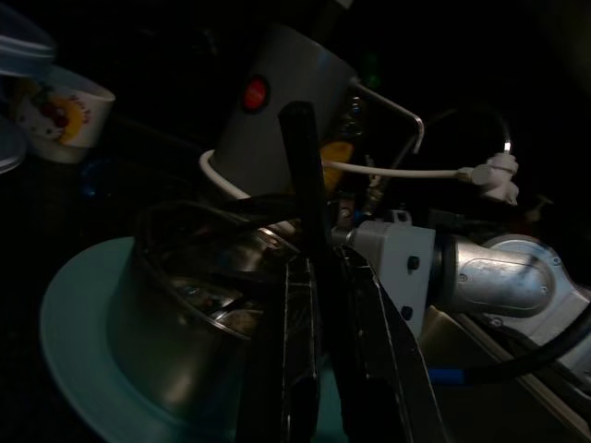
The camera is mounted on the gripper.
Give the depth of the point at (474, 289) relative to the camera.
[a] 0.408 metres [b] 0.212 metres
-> [b]
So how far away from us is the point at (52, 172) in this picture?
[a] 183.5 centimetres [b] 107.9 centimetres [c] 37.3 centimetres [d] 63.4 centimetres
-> [c]
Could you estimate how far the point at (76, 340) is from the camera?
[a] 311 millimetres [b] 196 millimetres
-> [b]
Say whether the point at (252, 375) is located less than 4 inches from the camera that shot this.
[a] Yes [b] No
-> [a]
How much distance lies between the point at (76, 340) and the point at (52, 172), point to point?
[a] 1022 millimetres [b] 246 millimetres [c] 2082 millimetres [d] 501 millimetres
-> [b]
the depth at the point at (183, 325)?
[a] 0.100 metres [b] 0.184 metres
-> [b]
